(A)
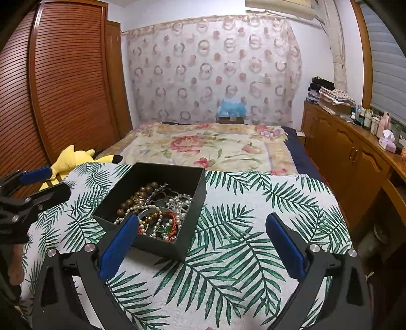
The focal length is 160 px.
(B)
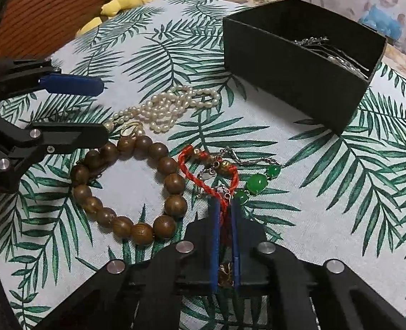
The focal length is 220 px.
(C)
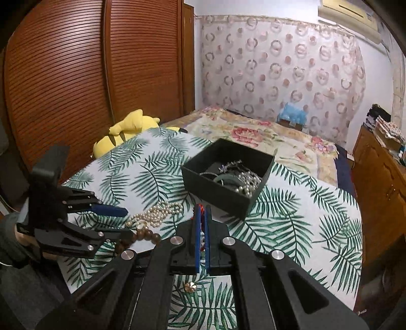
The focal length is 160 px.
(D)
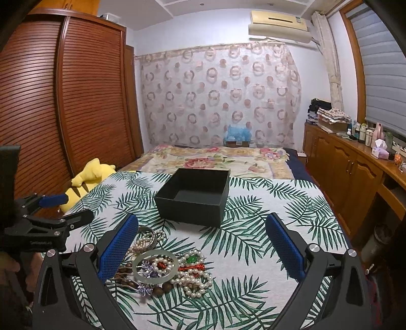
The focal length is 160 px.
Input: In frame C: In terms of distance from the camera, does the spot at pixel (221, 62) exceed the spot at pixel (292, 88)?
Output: yep
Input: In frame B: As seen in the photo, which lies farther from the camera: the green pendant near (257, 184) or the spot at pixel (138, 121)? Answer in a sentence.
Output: Of the green pendant near (257, 184) and the spot at pixel (138, 121), the more remote from the camera is the spot at pixel (138, 121).
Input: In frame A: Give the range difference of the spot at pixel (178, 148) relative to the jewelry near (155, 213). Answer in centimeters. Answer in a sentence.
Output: The extra depth of the spot at pixel (178, 148) over the jewelry near (155, 213) is 85.5 cm.
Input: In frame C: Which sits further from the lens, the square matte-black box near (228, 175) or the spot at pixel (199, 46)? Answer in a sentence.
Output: Comparing the square matte-black box near (228, 175) and the spot at pixel (199, 46), the more distant object is the spot at pixel (199, 46).
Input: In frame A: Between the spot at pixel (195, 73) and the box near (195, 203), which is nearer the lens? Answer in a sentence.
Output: Of the box near (195, 203) and the spot at pixel (195, 73), the shallower in depth is the box near (195, 203).
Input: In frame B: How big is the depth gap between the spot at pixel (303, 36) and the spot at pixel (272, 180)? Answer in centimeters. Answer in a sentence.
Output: With the spot at pixel (272, 180) set to zero depth, the spot at pixel (303, 36) sits at 7.6 cm.
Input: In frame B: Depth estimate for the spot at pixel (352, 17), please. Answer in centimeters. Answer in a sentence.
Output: By my estimate, the spot at pixel (352, 17) is 125.1 cm from the camera.
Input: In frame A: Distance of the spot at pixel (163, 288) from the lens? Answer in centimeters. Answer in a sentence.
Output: The camera is separated from the spot at pixel (163, 288) by 14.3 cm.
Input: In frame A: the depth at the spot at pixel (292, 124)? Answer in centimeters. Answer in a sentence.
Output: From the lens, the spot at pixel (292, 124) is about 179.5 cm away.
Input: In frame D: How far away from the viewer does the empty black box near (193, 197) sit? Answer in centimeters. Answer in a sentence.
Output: The range from the camera to the empty black box near (193, 197) is 37.5 cm.
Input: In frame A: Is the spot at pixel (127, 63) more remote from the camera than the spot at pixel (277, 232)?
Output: yep
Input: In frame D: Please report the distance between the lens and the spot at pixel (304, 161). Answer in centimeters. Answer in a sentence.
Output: By my estimate, the spot at pixel (304, 161) is 185.0 cm from the camera.
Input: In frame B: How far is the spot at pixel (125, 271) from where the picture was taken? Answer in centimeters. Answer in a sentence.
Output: The estimated depth of the spot at pixel (125, 271) from the camera is 6.9 cm.
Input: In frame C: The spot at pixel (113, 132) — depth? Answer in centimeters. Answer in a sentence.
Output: The depth at the spot at pixel (113, 132) is 68.6 cm.
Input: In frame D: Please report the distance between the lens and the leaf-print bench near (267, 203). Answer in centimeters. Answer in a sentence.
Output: From the lens, the leaf-print bench near (267, 203) is about 32.6 cm away.
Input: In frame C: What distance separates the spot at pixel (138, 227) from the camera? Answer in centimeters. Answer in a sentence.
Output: The spot at pixel (138, 227) appears at a camera distance of 23.2 cm.
